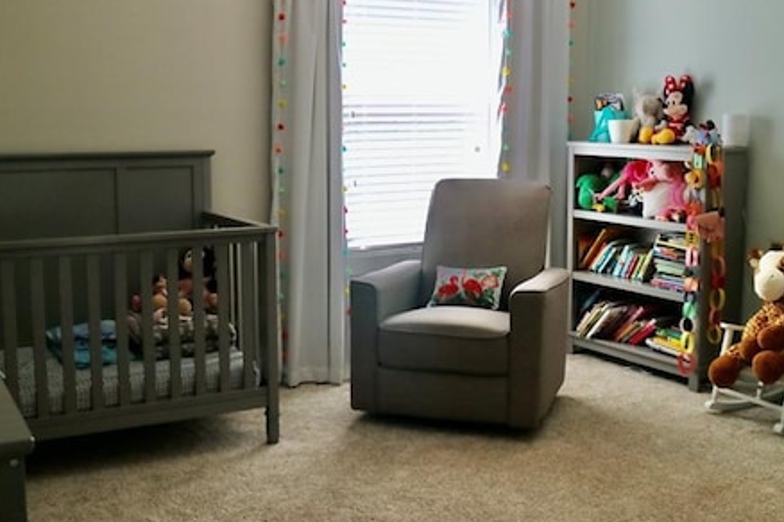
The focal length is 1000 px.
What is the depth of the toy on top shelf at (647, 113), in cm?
470.9
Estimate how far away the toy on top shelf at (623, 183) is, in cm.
471.9
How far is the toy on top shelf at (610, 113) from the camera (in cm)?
485.9
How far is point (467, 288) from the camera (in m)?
4.133
